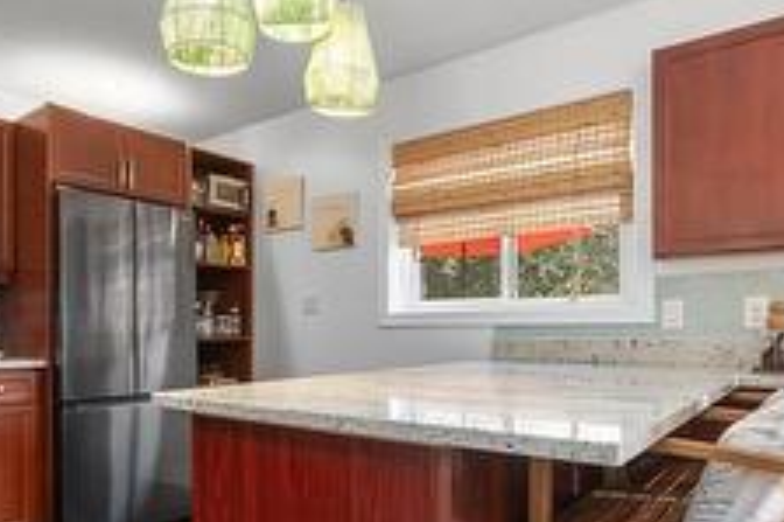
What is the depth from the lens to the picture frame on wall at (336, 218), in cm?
386.1
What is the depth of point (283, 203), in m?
4.152
